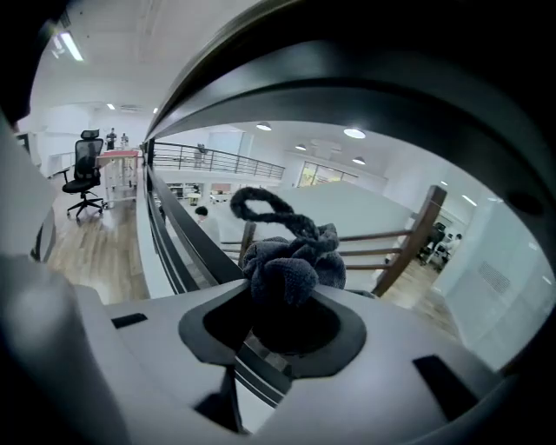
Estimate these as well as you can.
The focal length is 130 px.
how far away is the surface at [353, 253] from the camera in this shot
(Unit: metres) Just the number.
1.32
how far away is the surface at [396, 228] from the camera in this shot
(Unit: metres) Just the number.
1.04
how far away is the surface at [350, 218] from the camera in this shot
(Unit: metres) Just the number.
1.31
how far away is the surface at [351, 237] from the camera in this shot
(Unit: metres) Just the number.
1.30
